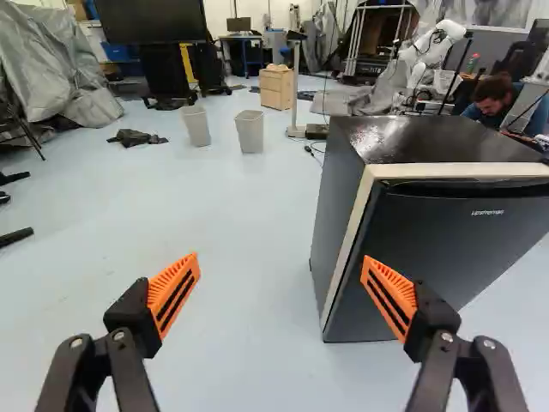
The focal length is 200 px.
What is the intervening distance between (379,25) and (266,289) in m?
5.552

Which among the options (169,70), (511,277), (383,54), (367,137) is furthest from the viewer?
(383,54)

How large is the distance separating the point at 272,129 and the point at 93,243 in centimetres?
228.4

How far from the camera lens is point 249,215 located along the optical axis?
1431 mm

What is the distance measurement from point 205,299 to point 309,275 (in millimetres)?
517

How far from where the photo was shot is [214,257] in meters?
1.152

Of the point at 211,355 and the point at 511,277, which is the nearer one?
the point at 211,355

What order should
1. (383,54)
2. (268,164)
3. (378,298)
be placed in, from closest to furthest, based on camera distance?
(378,298) → (268,164) → (383,54)

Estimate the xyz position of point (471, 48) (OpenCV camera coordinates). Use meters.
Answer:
(2.165, -1.898, 2.258)

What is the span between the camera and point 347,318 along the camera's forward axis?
694 mm

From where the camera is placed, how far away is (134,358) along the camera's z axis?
9.2cm

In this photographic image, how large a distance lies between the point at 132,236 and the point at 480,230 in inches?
63.05

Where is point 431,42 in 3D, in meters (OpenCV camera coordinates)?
(1.404, -1.612, 1.878)

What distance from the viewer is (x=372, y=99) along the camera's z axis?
3.126 meters

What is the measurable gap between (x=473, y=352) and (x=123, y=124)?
401.3 cm

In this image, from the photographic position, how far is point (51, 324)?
860mm

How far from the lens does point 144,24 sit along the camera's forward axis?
2726 millimetres

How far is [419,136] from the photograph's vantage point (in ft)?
1.762

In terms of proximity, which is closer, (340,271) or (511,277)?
(340,271)

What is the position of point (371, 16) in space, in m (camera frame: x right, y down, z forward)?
(1.769, -3.913, 3.982)

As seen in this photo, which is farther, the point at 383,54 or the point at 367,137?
the point at 383,54

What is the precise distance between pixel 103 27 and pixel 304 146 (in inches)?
130.75

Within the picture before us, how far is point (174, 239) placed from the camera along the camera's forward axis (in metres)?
1.258
